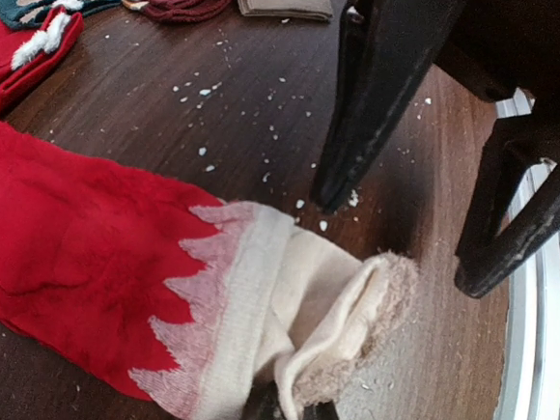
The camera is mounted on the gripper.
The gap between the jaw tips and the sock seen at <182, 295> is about 4.7 cm.
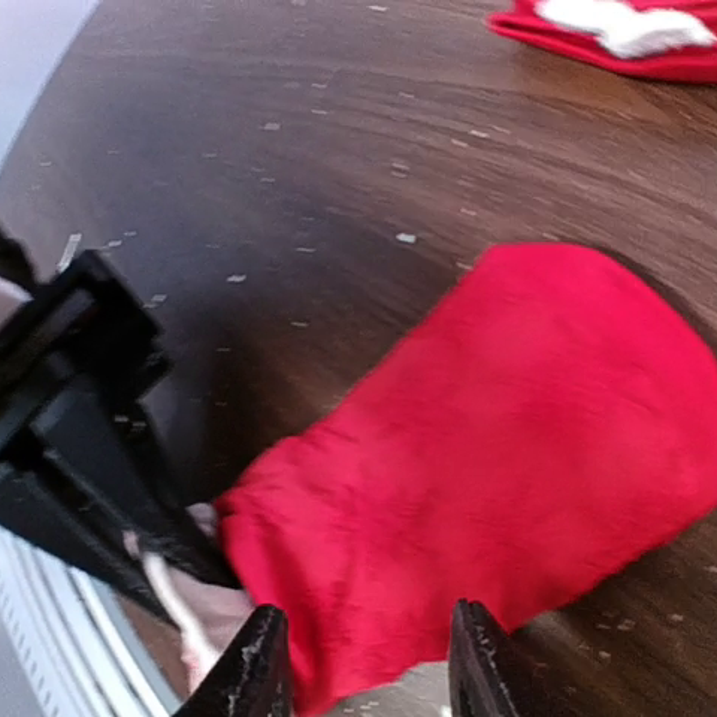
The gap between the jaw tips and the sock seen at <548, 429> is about 5.9 cm.
